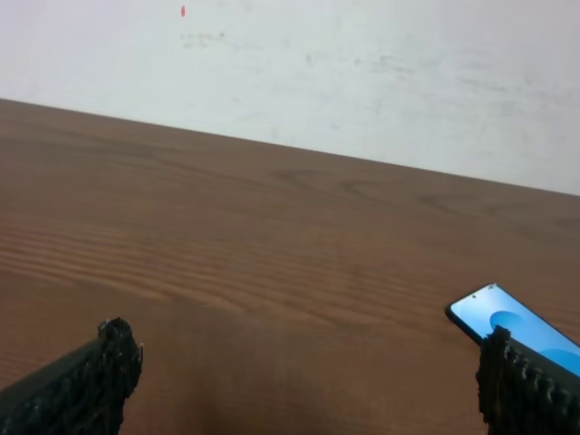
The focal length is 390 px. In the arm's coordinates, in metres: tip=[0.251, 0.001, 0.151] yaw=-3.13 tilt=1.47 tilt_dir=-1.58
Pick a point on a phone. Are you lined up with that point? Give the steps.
Phone: pixel (487, 309)
Where the gripper would land, going straight down: below the picture
Gap right in the picture ≈ 0.190 m
Gap up in the picture ≈ 0.195 m
Picture right, in the arm's axes = (cos(yaw), sin(yaw)) = (cos(-3.13), sin(-3.13)) = (-1.000, -0.012)
Picture up, in the arm's axes = (-sin(yaw), cos(yaw)) = (0.012, -1.000)
Move = gap right · picture right + gap up · picture up = 0.190 · (-1.000, -0.012) + 0.195 · (0.012, -1.000) = (-0.188, -0.197) m
Target = tip + move = (0.251, 0.001) + (-0.188, -0.197) = (0.063, -0.196) m
Distance to move = √((-0.188)² + (-0.197)²) = 0.272 m
Lined up (within 0.02 m)? 0.272 ≥ 0.02, so no
